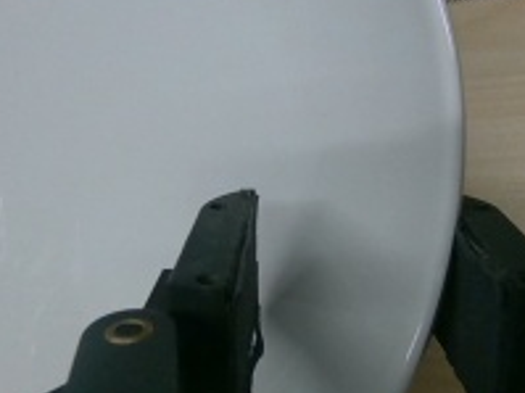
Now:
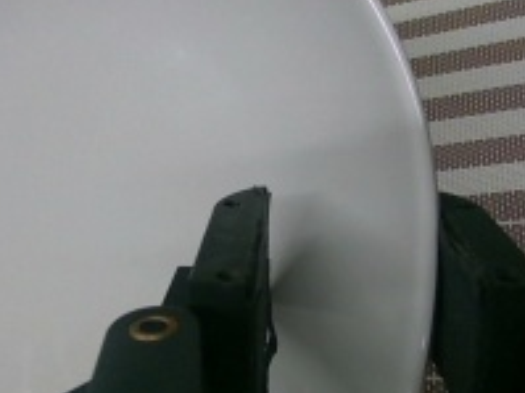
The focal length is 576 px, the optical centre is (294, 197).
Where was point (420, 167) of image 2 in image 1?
moved
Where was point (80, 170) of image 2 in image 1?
out of view
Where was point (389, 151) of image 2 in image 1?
moved
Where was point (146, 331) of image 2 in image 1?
on the gripper
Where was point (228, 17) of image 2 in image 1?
out of view
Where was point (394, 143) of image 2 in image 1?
moved
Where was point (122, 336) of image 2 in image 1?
on the gripper
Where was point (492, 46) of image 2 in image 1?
out of view
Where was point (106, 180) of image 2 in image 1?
out of view
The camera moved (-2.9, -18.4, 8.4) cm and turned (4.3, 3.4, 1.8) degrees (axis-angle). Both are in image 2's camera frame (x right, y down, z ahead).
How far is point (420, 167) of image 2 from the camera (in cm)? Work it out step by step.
Match in image 1: it moved, so can't triangulate
Depth by eye ≈ 8.9 cm
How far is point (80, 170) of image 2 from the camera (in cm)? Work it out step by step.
Match in image 1: out of view, so can't triangulate
Depth by eye ≈ 15.8 cm
